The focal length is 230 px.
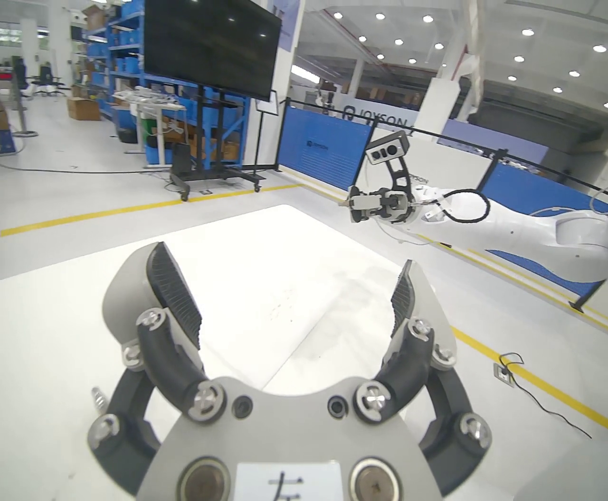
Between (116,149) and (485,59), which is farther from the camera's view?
(485,59)

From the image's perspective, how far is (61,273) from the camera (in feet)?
1.204

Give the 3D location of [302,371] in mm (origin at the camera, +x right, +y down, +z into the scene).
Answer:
(11, 186, 346)

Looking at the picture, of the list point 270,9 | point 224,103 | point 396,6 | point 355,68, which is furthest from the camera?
point 355,68

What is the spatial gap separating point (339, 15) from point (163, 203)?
21.160 feet

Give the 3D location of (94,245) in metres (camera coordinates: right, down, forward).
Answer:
(-1.315, -0.030, 1.428)

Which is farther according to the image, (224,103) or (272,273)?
(224,103)

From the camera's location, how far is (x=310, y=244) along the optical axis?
2.211 feet

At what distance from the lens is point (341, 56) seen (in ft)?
19.578

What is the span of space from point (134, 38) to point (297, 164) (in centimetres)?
284.8

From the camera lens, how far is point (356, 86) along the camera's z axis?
624.5 cm

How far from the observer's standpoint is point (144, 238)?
1.609m

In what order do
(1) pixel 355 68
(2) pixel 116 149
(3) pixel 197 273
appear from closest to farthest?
(3) pixel 197 273 < (2) pixel 116 149 < (1) pixel 355 68

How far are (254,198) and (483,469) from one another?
107.22 inches

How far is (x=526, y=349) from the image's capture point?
1.523 meters

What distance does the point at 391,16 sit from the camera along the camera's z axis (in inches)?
177.34

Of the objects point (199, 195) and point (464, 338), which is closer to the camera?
point (464, 338)

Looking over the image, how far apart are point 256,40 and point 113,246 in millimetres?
2351

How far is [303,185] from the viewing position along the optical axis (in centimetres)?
364.1

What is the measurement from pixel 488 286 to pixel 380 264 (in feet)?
7.552

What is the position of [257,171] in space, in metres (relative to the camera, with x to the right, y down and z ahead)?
(-0.634, -1.321, 3.757)

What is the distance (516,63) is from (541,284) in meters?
5.015

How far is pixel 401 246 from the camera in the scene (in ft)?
8.328
